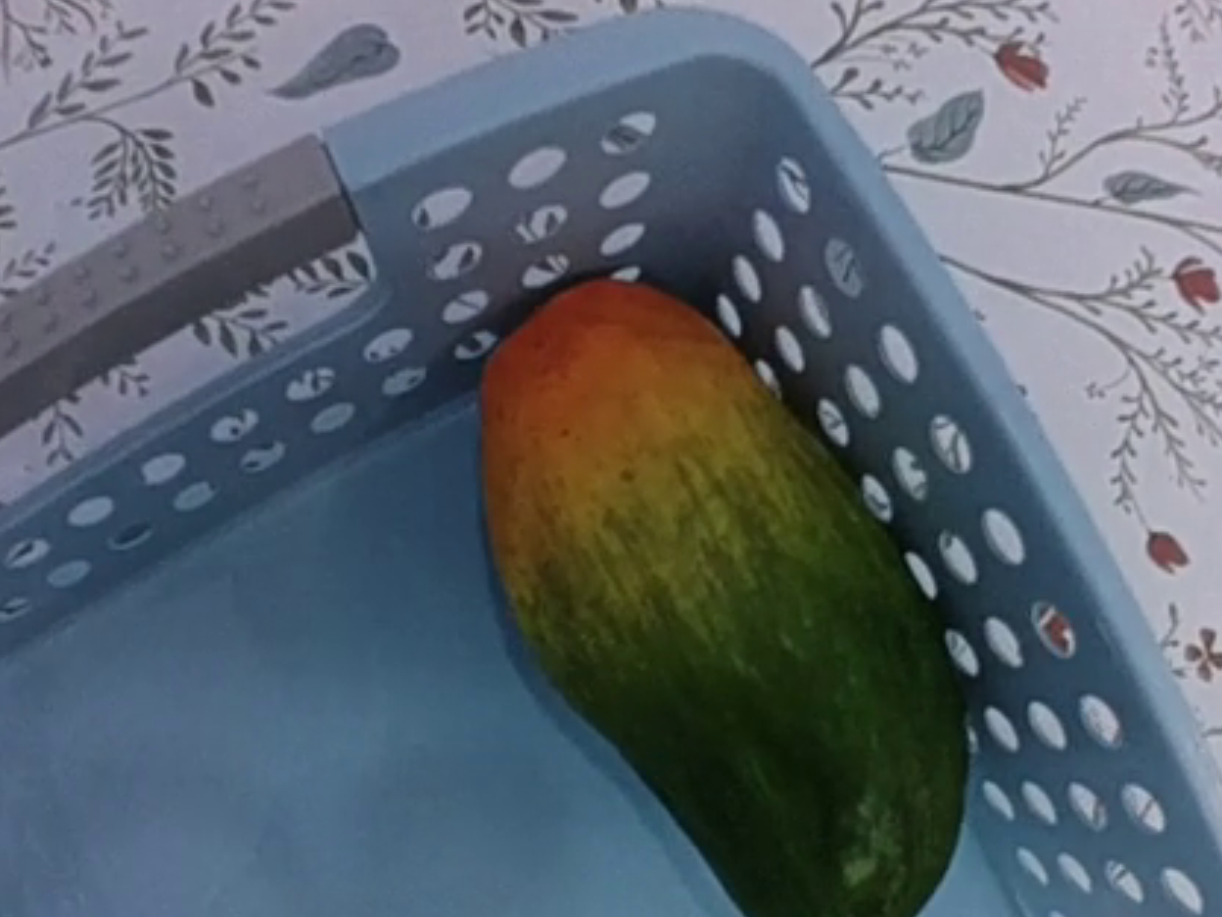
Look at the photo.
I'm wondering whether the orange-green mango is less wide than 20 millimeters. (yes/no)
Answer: no
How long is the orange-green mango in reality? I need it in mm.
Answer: 109
